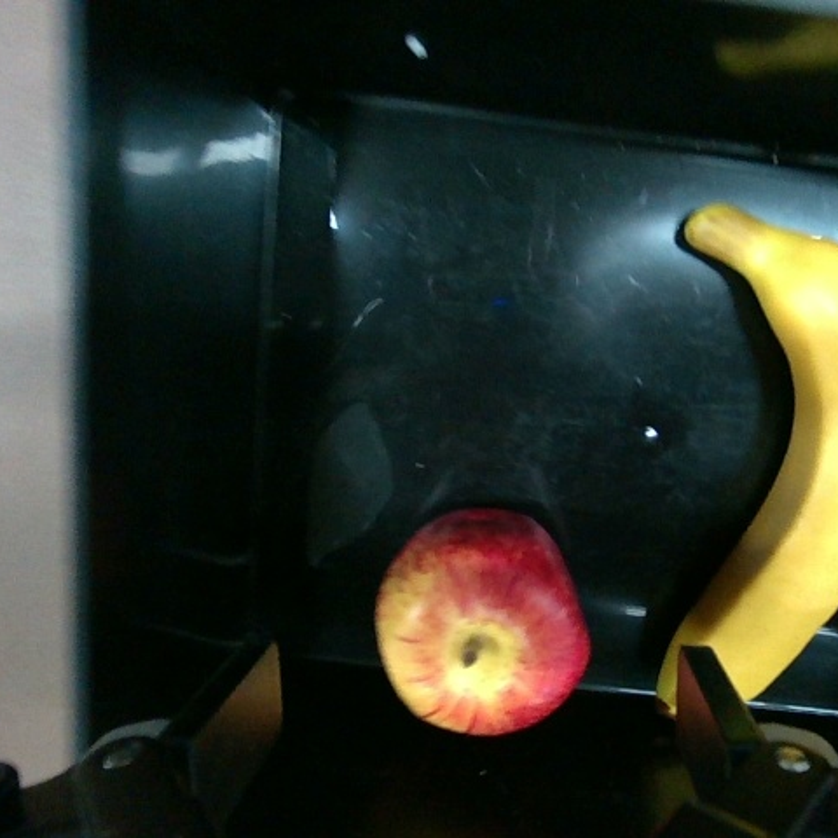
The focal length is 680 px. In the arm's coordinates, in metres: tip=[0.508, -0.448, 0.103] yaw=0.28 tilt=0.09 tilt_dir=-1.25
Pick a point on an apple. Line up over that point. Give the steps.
Apple: at (482, 636)
Spot straight below the gripper: (486, 607)
Gap right in the picture ~ -0.002 m
Gap up in the picture ~ -0.009 m
Picture right, in the arm's axes = (cos(yaw), sin(yaw)) = (cos(0.28), sin(0.28)) = (0.961, 0.276)
Picture up, in the arm's axes = (-sin(yaw), cos(yaw)) = (-0.276, 0.961)
Move = gap right * picture right + gap up * picture up = -0.002 * (0.961, 0.276) + (-0.009) * (-0.276, 0.961) = (0.001, -0.009) m
Goal = tip + move = (0.508, -0.448) + (0.001, -0.009) = (0.509, -0.457) m
Distance to move = sqrt(0.001**2 + (-0.009)**2) = 0.009 m
Lined up before moving (within 0.02 m)? 0.009 < 0.02, so yes
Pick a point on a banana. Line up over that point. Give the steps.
Banana: at (812, 540)
Spot straight below the gripper: (486, 607)
Gap right in the picture ~ 0.109 m
Gap up in the picture ~ 0.010 m
Picture right, in the arm's axes = (cos(yaw), sin(yaw)) = (cos(0.28), sin(0.28)) = (0.961, 0.276)
Picture up, in the arm's axes = (-sin(yaw), cos(yaw)) = (-0.276, 0.961)
Move = gap right * picture right + gap up * picture up = 0.109 * (0.961, 0.276) + 0.010 * (-0.276, 0.961) = (0.102, 0.040) m
Goal = tip + move = (0.508, -0.448) + (0.102, 0.040) = (0.610, -0.408) m
Distance to move = sqrt(0.102**2 + 0.040**2) = 0.110 m
Lined up before moving (within 0.02 m)? 0.110 >= 0.02, so no
